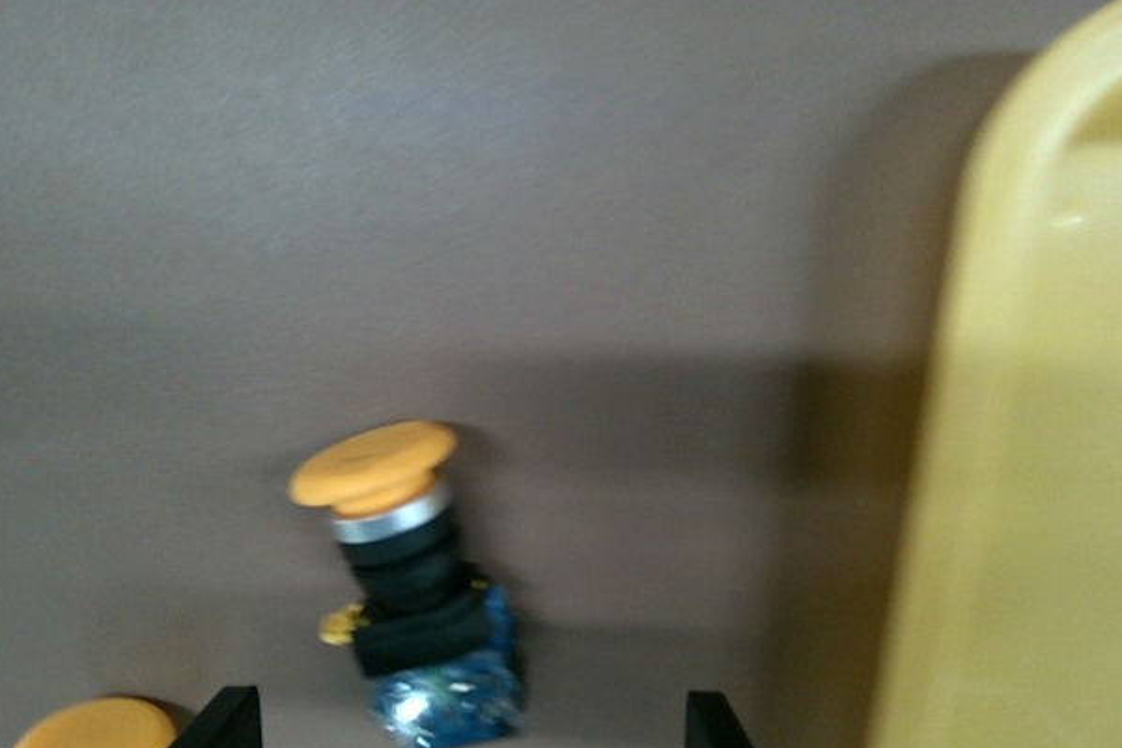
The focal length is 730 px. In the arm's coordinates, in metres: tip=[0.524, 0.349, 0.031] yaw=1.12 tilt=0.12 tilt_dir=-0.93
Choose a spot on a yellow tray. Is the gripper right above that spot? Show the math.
Yellow tray: at (995, 732)
Where the gripper would land: (486, 684)
Gap right in the picture: about 0.139 m
Gap up in the picture: about -0.028 m
Picture right, in the arm's axes = (cos(yaw), sin(yaw)) = (cos(1.12), sin(1.12)) = (0.436, 0.900)
Picture up, in the arm's axes = (-sin(yaw), cos(yaw)) = (-0.900, 0.436)
Move = gap right * picture right + gap up * picture up = 0.139 * (0.436, 0.900) + (-0.028) * (-0.900, 0.436) = (0.086, 0.113) m
New position = tip + move = (0.524, 0.349) + (0.086, 0.113) = (0.610, 0.462) m
Distance to move = sqrt(0.086^2 + 0.113^2) = 0.142 m
Lined up (within 0.02 m)? 0.142 >= 0.02, so no
